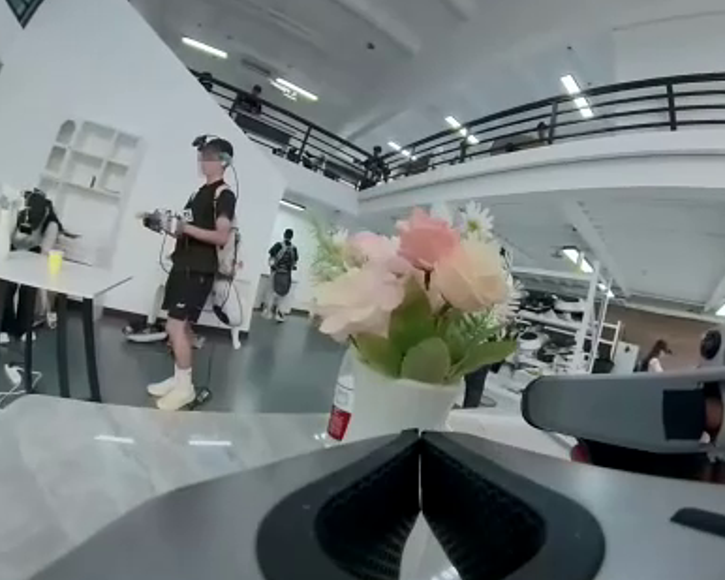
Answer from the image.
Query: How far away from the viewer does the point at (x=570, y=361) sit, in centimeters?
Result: From the lens, the point at (x=570, y=361) is about 204.4 cm away.
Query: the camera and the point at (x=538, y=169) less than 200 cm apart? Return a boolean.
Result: false
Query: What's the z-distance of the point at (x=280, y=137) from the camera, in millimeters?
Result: Looking through the camera, the point at (x=280, y=137) is about 5015 mm away.
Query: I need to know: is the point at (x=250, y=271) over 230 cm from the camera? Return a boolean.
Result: true
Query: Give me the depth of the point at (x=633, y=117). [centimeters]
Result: From the lens, the point at (x=633, y=117) is about 183.2 cm away.
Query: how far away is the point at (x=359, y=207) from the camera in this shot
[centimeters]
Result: The estimated depth of the point at (x=359, y=207) from the camera is 554.1 cm.
